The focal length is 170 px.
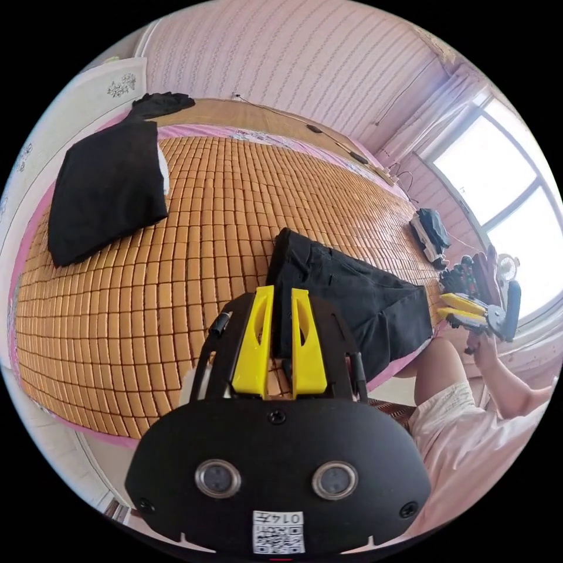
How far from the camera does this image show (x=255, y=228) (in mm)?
309

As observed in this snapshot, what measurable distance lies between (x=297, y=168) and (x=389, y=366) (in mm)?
652

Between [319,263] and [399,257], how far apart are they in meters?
0.404

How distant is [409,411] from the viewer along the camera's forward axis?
33.2 centimetres

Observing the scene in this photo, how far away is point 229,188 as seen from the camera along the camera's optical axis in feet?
1.060

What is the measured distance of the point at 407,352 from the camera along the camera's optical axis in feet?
1.016

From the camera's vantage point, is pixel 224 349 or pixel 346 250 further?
pixel 346 250

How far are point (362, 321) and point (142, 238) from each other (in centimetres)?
43.4

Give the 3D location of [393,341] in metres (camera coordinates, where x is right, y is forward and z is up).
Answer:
(0.243, 0.302, -0.118)

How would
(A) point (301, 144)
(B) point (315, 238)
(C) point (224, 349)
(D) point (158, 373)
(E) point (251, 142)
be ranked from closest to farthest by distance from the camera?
(C) point (224, 349)
(D) point (158, 373)
(B) point (315, 238)
(E) point (251, 142)
(A) point (301, 144)

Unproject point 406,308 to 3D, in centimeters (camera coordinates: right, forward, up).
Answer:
(32.2, 35.6, -5.4)

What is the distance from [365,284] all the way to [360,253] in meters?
0.121

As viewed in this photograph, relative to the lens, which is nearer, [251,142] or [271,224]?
[271,224]

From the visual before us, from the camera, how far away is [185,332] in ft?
0.654

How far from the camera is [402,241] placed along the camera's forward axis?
0.559 meters

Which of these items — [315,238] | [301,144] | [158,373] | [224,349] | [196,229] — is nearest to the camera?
[224,349]

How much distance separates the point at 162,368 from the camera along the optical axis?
6.65 inches

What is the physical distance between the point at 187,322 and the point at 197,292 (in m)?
0.047

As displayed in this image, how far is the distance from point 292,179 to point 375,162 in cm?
118.4

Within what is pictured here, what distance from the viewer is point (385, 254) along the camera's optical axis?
0.456 metres

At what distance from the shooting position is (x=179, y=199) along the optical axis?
26.8 centimetres

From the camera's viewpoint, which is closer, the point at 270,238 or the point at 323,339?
the point at 323,339

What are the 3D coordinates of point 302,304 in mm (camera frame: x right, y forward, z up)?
(13, 104, -11)
